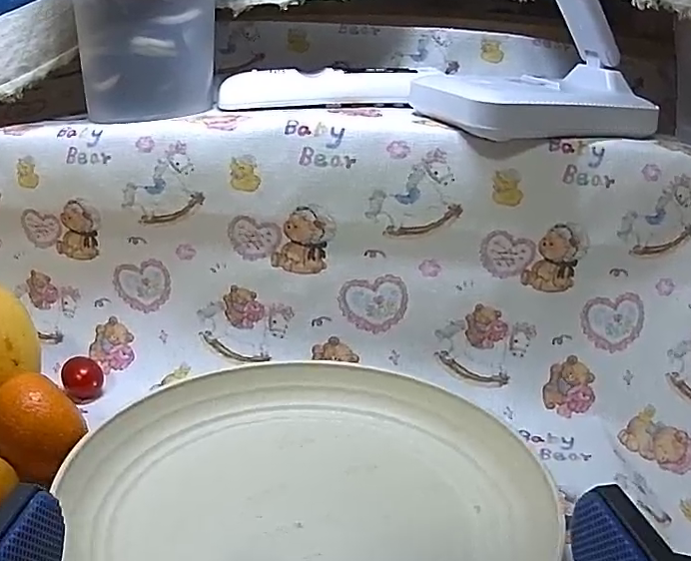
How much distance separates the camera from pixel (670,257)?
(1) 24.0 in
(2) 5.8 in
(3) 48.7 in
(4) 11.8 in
(4) 11.8 in
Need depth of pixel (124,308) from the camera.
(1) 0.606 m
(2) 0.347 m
(2) 0.347 m
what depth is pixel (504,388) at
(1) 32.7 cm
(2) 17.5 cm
(1) 32.7 cm
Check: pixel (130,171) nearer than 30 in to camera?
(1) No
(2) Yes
(2) Yes
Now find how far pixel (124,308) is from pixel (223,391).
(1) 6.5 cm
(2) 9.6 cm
(2) 9.6 cm
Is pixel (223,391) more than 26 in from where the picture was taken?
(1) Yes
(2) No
(2) No
